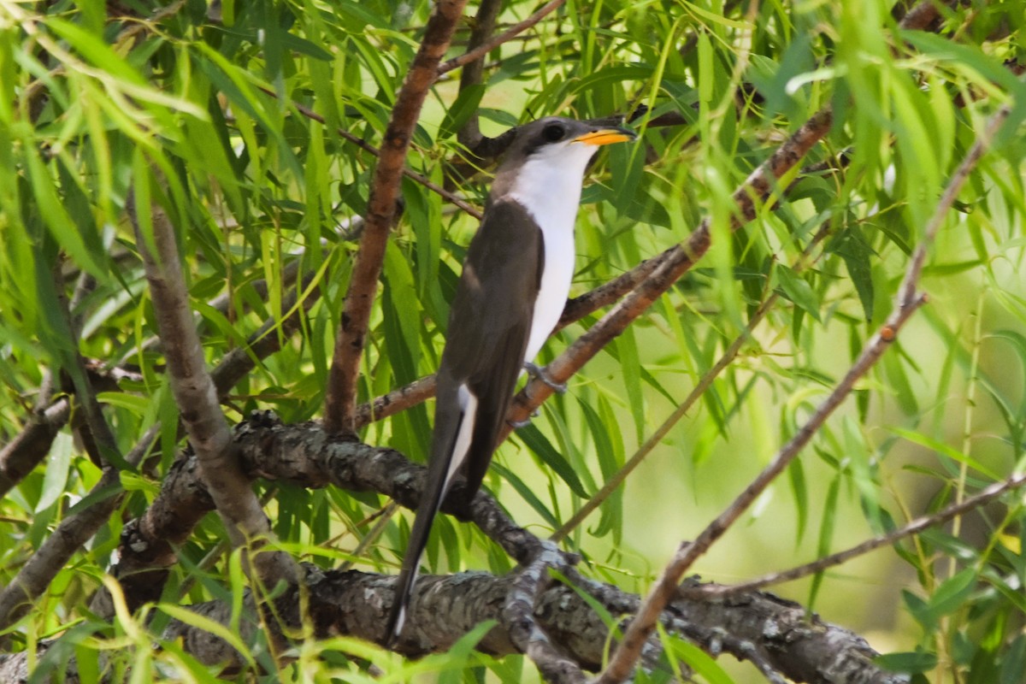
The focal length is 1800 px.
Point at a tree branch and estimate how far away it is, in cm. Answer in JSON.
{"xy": [201, 398], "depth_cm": 80.2}
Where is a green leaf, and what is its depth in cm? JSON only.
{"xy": [551, 457], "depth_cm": 87.5}
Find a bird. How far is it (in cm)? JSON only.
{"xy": [501, 309], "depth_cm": 92.1}
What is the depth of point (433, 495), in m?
0.77
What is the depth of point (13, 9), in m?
0.57
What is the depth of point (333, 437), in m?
0.83
